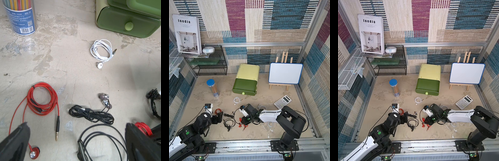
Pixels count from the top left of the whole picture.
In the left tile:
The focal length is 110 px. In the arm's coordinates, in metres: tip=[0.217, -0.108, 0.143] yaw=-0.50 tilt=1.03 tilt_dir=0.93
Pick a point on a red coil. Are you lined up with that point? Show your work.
Red coil: at (42, 101)
Spot straight below the gripper: (63, 133)
Offset right in the image ~ -0.046 m
Offset up in the image ~ 0.055 m
Image right, in the arm's axes = (cos(yaw), sin(yaw)) = (cos(-0.50), sin(-0.50)) = (0.878, -0.479)
Image up, in the arm's axes = (-sin(yaw), cos(yaw)) = (0.479, 0.878)
Move = offset right * image right + offset up * image up = -0.046 * (0.878, -0.479) + 0.055 * (0.479, 0.878) = (-0.014, 0.070) m
Target = tip + move = (0.217, -0.108) + (-0.014, 0.070) = (0.203, -0.038) m
Length of the move = sqrt((-0.014)**2 + 0.070**2) = 0.071 m
Lined up (within 0.02 m)? 0.071 >= 0.02, so no
